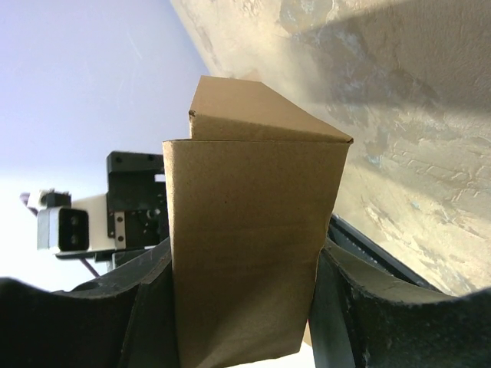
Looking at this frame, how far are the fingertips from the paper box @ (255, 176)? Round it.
Something like 7 centimetres.

